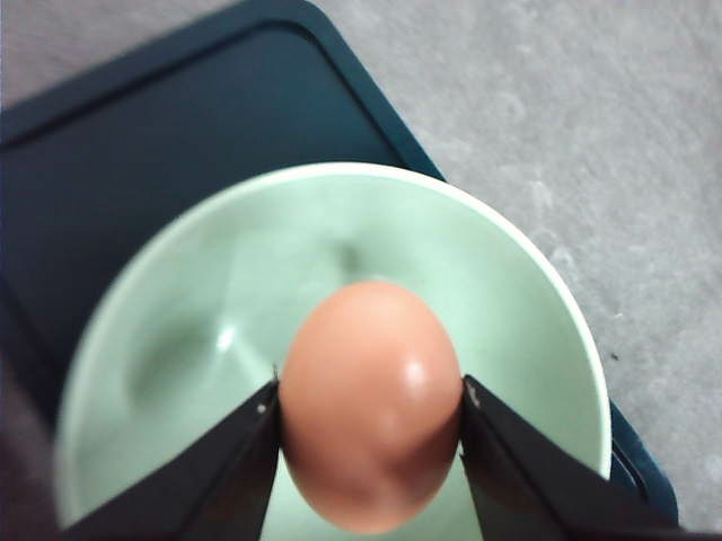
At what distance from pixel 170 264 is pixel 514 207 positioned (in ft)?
0.478

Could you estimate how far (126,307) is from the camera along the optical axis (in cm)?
12.8

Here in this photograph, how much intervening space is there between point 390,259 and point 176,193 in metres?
0.085

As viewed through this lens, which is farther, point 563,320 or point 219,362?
point 219,362

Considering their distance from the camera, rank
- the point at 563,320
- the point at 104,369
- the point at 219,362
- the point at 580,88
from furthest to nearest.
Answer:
the point at 580,88 > the point at 219,362 > the point at 563,320 > the point at 104,369

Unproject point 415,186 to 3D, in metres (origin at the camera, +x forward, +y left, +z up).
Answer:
(0.147, -0.012, 0.024)

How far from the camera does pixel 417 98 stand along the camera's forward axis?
0.224 metres

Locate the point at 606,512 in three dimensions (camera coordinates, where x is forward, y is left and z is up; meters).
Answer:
(0.073, -0.033, -0.035)

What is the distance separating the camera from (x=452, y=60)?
0.233m

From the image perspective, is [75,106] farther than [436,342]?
Yes

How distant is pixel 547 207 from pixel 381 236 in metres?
0.097

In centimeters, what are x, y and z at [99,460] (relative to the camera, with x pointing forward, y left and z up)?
(12.1, 6.5, -4.5)

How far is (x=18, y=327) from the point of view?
0.561ft

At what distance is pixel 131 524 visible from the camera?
7.1 cm

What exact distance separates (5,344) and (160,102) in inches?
4.00

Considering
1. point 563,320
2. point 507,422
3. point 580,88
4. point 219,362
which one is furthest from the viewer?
point 580,88

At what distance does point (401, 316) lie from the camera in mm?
112

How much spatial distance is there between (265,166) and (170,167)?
0.114 ft

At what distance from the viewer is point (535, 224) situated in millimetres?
222

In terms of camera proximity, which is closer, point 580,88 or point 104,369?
point 104,369

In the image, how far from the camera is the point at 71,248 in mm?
180

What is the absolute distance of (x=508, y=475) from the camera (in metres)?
0.089

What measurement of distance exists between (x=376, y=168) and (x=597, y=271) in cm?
12.6
